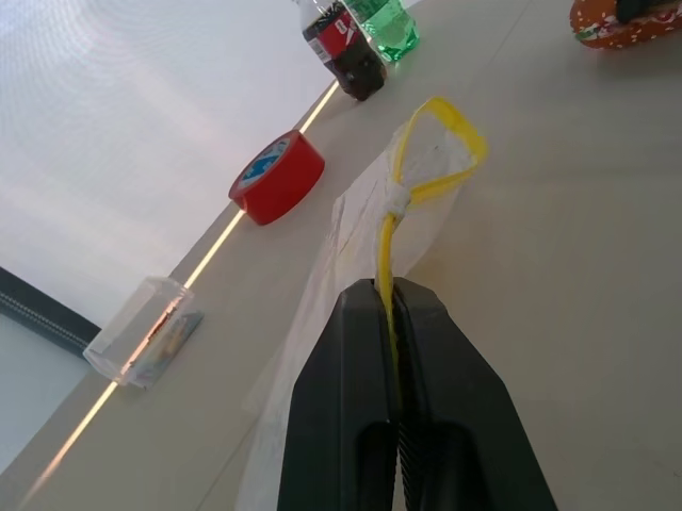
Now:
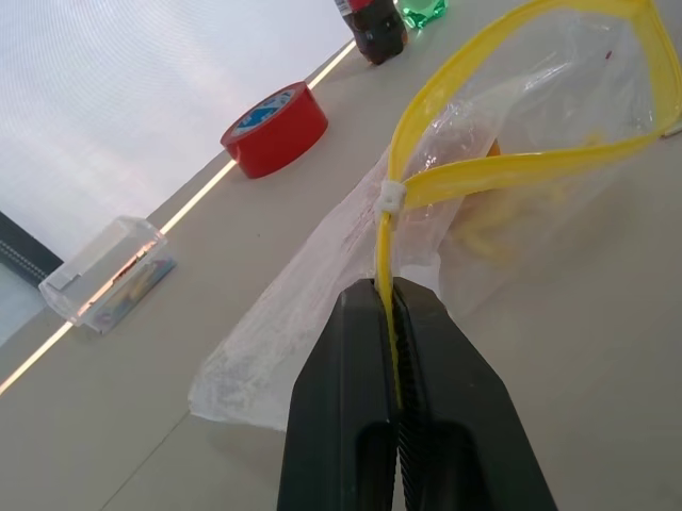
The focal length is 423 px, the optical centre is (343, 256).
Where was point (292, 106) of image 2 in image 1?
[290, 153]
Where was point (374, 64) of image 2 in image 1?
[359, 100]
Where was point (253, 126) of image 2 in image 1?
[257, 176]
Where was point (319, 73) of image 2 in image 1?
[307, 119]
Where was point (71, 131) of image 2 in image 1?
[92, 205]
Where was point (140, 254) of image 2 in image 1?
[169, 311]
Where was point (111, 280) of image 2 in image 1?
[146, 338]
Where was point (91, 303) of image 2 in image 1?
[131, 363]
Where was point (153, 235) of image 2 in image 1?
[179, 291]
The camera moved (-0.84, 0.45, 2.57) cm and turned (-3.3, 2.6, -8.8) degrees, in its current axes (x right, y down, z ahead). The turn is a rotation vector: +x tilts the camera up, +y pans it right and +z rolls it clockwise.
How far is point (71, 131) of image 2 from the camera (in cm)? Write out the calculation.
Same point in image 1: (92, 205)
Lens distortion: small
Corrected for the turn = (92, 205) rotated by (3.3, -2.6, 8.8) degrees = (76, 137)
Shift in y = 137 - 131 = 6 px, too small to triangulate
Estimated depth ≈ 66.1 cm
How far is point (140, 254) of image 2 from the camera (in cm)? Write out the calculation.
Same point in image 1: (169, 311)
Lens distortion: small
Corrected for the turn = (169, 311) rotated by (3.3, -2.6, 8.8) degrees = (142, 258)
Shift in y = 258 - 254 = 4 px, too small to triangulate
Estimated depth ≈ 40.7 cm
